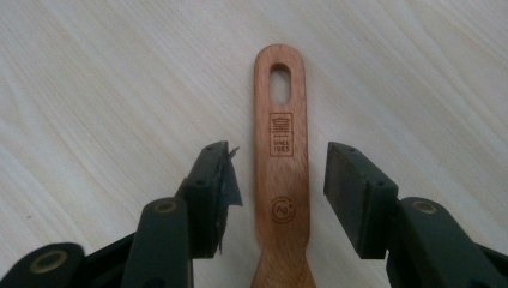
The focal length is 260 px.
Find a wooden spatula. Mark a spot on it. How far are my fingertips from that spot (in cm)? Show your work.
Where the fingertips would meet: at (273, 163), depth ≈ 11.2 cm
Wooden spatula: at (280, 149), depth ≈ 11.9 cm
Forward = object depth − fingertip depth = 11.9 − 11.2 = 0.7 cm
Right of the fingertips ≈ 0.4 cm
Down from the fingertips ≈ -0.6 cm
Straight-line distance = √(forward² + right² + down²) = √(0.7² + 0.4² + (-0.6)²) = 1.0 cm
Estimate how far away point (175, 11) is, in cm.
13.4
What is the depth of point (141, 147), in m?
0.128
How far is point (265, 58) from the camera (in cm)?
12.4
